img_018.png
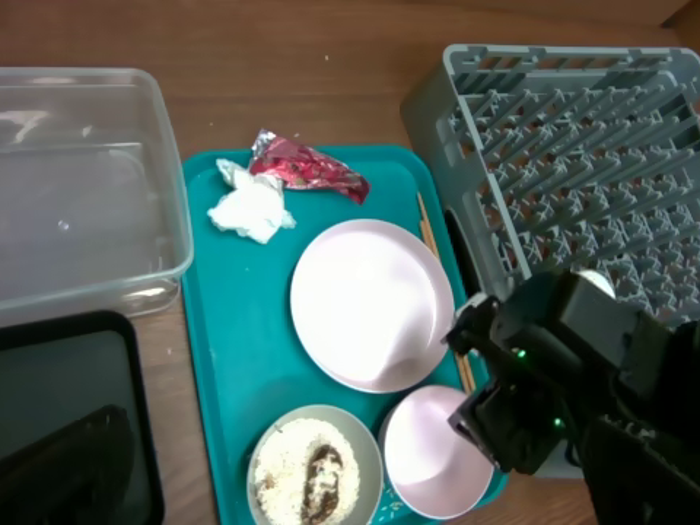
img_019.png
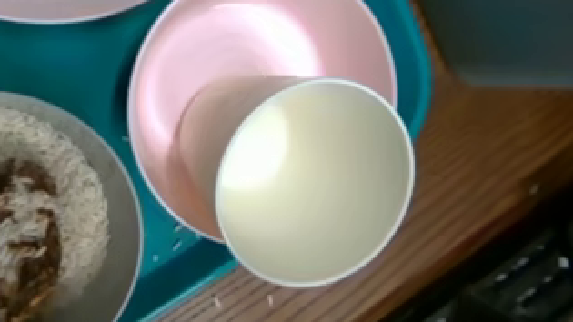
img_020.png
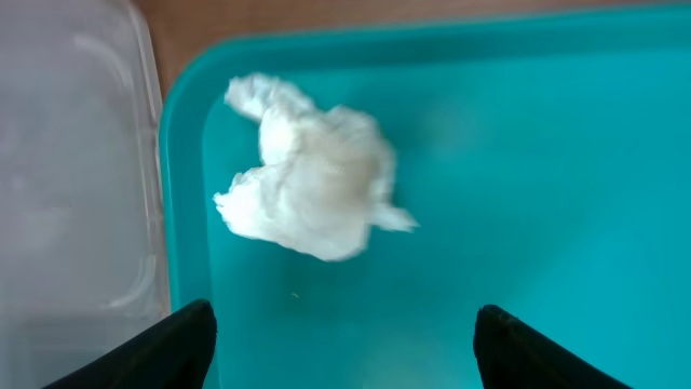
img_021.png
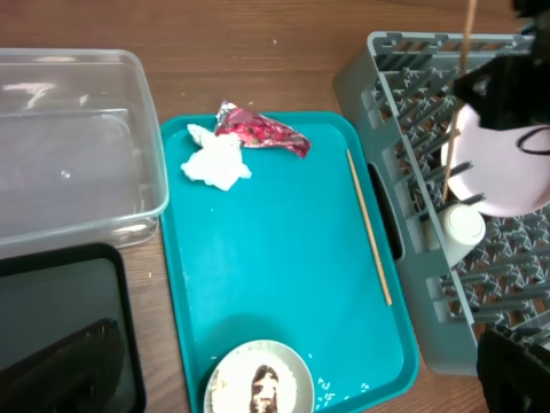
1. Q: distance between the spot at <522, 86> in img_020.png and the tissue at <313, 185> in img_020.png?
Roughly 4.4 inches.
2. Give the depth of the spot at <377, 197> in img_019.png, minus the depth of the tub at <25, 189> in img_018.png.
-7.9 inches.
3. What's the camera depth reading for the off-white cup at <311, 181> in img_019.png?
Roughly 10.1 inches.
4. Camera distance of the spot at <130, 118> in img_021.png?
Roughly 19.1 inches.
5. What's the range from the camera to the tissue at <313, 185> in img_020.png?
Roughly 6.2 inches.
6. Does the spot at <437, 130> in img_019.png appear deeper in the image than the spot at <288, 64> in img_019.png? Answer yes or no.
Yes.
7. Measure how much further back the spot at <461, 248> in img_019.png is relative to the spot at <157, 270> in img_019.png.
Roughly 3.2 inches.
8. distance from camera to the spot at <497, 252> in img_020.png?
Roughly 7.1 inches.
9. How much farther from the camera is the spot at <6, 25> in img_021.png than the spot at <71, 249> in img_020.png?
10.8 inches.
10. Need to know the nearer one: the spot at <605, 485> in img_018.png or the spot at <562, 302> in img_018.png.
The spot at <605, 485> in img_018.png.
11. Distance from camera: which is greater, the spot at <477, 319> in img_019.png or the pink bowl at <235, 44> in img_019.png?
The pink bowl at <235, 44> in img_019.png.
